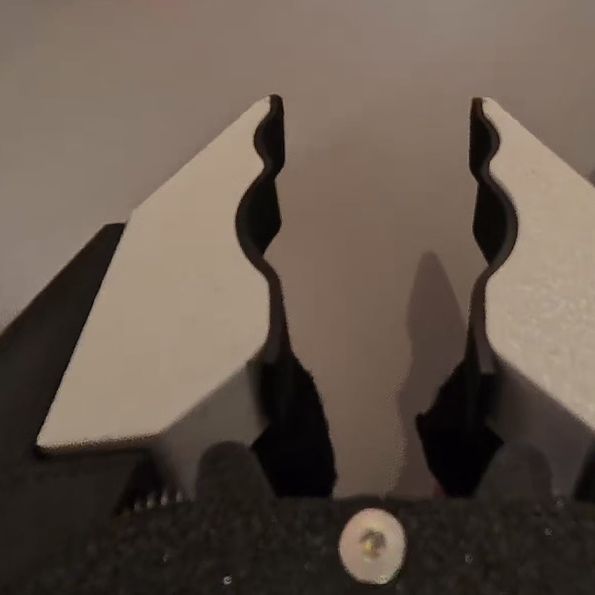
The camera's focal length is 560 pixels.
[request] Compute the depth of the spot at pixel column 591, row 111 in camera coordinates. In centimetres, please.
[reply] About 19.4 cm.
[request] Compute the depth of the spot at pixel column 340, row 471 in camera coordinates. In centimetres, please.
[reply] About 17.5 cm.
[request] Compute the depth of the spot at pixel column 234, row 131 in camera coordinates. In centimetres, please.
[reply] About 11.5 cm.
